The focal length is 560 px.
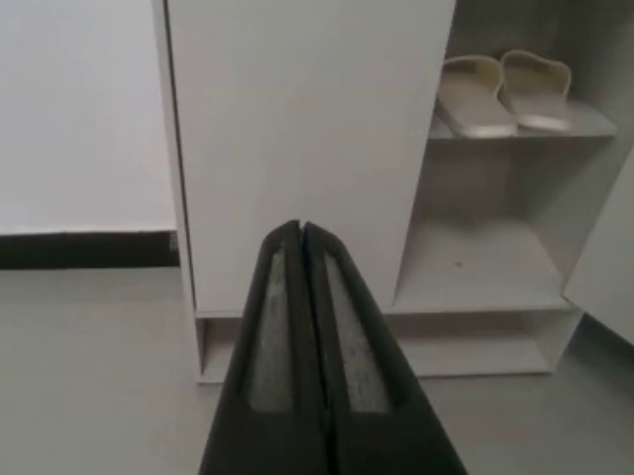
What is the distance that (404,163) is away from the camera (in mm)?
664

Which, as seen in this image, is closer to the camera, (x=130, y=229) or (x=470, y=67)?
(x=470, y=67)

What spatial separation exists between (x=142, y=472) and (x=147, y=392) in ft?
0.443

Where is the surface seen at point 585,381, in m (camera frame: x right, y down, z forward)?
(0.427, 0.233, 0.942)

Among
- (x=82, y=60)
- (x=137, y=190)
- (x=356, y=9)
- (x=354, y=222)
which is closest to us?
(x=356, y=9)

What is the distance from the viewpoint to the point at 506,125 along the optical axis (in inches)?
28.03

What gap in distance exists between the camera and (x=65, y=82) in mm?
854

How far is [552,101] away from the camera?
2.590ft

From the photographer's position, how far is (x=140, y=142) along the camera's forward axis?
0.931m

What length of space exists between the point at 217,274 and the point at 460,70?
430 millimetres

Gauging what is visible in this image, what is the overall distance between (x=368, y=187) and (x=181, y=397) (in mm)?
445

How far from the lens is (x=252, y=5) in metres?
0.530

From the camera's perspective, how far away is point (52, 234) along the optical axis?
1.004m

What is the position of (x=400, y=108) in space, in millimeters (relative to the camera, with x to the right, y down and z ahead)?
(86, -138, 622)

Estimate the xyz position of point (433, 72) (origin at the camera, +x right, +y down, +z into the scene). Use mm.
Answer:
(116, -168, 601)

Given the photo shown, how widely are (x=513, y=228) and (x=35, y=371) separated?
2.729 ft

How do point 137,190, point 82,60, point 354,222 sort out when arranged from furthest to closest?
point 137,190 > point 82,60 > point 354,222

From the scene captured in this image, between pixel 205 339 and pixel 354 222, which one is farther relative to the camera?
pixel 205 339

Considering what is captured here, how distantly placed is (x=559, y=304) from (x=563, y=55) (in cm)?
37.9

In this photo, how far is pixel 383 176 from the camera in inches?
26.42

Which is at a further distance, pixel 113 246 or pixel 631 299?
pixel 113 246

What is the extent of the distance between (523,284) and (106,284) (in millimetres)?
720

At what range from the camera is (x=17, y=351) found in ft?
2.919
